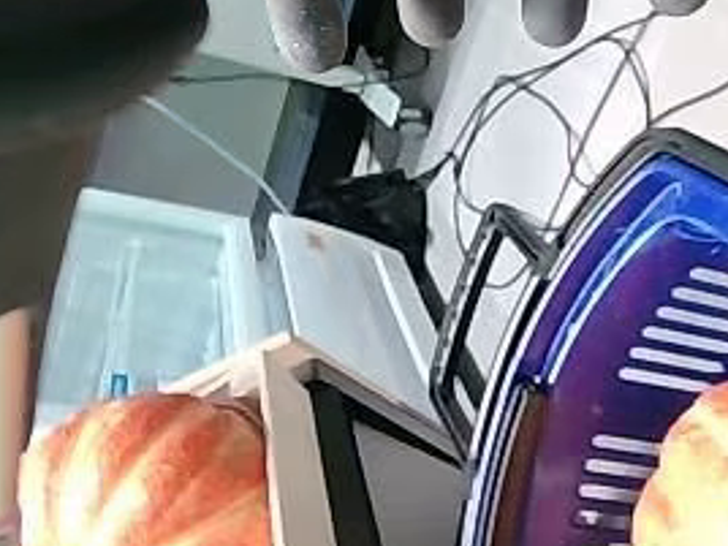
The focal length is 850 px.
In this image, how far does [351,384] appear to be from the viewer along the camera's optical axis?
2.486 feet

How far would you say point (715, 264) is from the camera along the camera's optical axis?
1.487 ft

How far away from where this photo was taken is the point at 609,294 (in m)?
0.45

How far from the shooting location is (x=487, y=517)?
498 mm

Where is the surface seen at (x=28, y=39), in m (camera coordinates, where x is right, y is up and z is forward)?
(-0.022, 0.016, 0.061)

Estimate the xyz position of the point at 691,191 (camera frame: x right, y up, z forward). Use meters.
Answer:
(0.159, 0.040, 0.400)

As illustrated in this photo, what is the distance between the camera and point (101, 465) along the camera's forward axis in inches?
22.88

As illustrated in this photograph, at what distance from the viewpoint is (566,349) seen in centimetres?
47.0

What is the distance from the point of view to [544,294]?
0.47 m

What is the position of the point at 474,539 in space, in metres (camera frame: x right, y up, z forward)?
(0.064, -0.155, 0.503)

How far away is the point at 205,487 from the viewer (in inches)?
23.03

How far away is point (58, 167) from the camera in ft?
0.24
